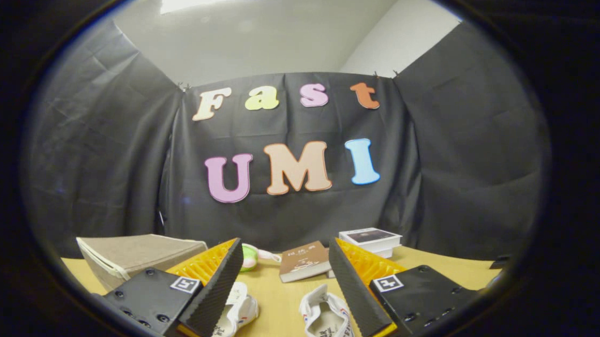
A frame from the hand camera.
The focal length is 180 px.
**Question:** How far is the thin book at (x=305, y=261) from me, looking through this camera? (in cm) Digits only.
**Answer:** 48.3

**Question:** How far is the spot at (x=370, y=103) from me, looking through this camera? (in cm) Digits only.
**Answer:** 119.5

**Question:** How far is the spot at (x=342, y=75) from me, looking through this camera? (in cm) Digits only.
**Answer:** 127.9

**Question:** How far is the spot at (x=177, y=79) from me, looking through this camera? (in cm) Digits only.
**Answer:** 123.0

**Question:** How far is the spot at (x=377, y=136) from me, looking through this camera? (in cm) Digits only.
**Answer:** 110.8

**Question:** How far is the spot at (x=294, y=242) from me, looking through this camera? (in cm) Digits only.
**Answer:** 91.6

